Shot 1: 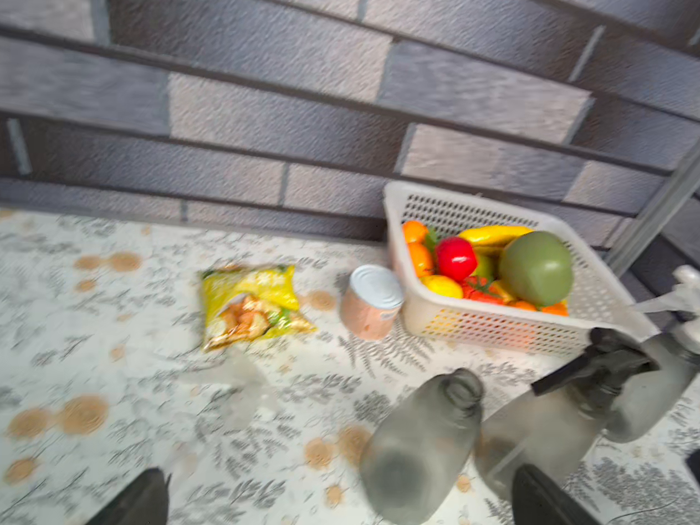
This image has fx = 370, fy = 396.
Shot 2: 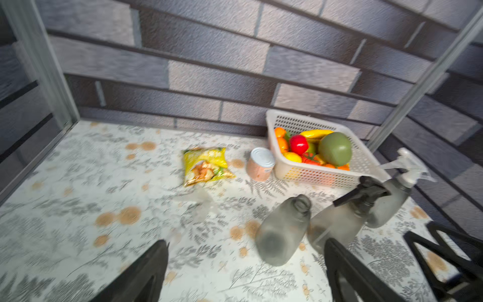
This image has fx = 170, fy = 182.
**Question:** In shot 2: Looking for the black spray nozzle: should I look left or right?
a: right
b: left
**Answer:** a

